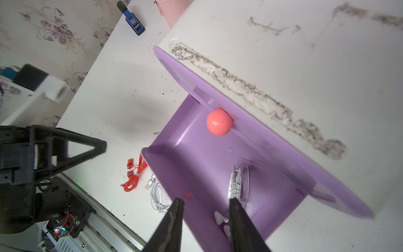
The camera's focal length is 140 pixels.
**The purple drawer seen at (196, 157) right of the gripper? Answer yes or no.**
no

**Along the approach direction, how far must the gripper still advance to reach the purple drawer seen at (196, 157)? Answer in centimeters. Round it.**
14 centimeters

